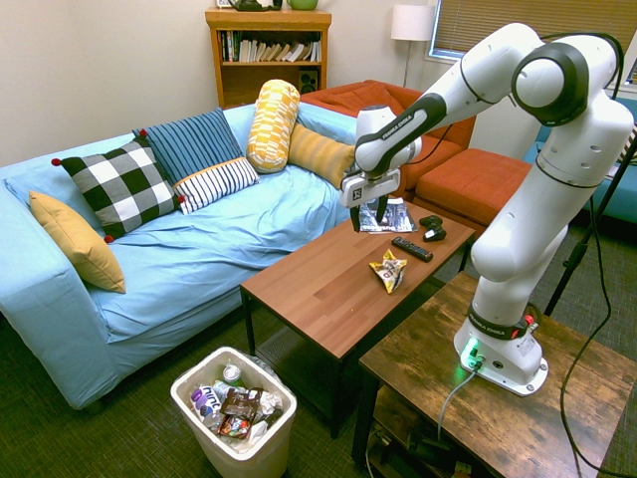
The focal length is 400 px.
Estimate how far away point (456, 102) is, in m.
0.761
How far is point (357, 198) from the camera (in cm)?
108.3
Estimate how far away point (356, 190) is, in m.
1.071
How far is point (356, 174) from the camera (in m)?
1.059
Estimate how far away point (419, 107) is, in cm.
78.8
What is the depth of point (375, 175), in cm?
92.5
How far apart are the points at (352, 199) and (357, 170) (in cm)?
7.8
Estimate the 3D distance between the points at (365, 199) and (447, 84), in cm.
40.6
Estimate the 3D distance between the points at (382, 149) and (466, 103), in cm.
19.5
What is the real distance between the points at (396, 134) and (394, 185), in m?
0.319
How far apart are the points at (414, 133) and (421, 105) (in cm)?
5.8
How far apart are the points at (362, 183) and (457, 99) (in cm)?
36.3
